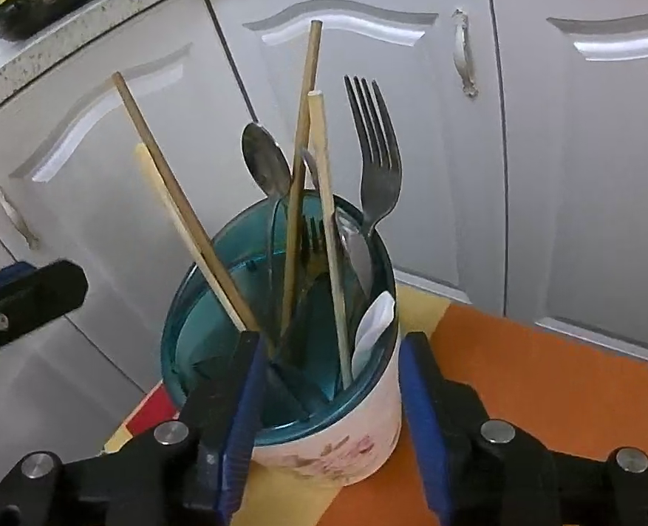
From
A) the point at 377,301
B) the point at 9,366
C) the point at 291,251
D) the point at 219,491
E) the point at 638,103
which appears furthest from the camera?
the point at 9,366

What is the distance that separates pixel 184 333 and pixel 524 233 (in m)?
0.52

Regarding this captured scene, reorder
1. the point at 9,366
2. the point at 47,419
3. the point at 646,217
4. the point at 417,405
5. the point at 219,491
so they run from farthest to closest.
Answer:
the point at 47,419
the point at 9,366
the point at 646,217
the point at 417,405
the point at 219,491

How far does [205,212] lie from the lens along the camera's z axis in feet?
2.54

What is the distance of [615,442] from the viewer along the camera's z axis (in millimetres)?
225

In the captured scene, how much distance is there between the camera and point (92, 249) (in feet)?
2.02

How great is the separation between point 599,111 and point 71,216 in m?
0.68

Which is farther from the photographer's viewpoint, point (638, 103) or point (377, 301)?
point (638, 103)

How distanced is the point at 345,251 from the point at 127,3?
1.787 feet

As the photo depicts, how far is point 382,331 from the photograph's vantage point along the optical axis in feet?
0.56

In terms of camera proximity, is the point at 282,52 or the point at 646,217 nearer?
the point at 646,217

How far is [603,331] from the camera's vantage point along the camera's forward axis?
2.078 feet

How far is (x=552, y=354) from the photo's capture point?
280mm

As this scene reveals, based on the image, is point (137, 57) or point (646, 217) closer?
point (646, 217)

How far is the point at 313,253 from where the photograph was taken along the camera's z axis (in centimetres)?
24.2

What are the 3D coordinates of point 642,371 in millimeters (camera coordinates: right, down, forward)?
(214, 77, 247)

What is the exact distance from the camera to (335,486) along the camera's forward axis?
0.857 feet

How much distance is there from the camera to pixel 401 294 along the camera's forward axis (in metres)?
0.36

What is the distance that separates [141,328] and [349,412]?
0.64 metres

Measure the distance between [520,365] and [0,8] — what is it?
1009 mm

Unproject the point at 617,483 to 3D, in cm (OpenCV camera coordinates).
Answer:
(5.4, 4.2, 6.4)

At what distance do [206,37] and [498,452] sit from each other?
2.413 ft

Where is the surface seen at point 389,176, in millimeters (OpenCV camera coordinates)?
(27, -36, 188)
